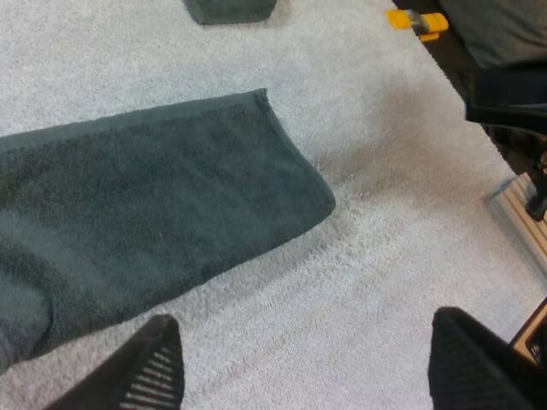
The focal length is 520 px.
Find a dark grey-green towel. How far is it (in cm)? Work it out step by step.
Pixel: (128, 208)
Edges: (97, 120), (172, 297)
Size in pixels = √((172 - 97)² + (297 - 120)²) = 192 px
Actual size ≈ 14.1 cm
Depth = focal length · actual size / size in pixels = 520 · 14.1 / 192 = 38.2 cm
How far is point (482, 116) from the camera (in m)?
0.35
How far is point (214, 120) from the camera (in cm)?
43.5
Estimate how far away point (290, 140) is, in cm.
47.0
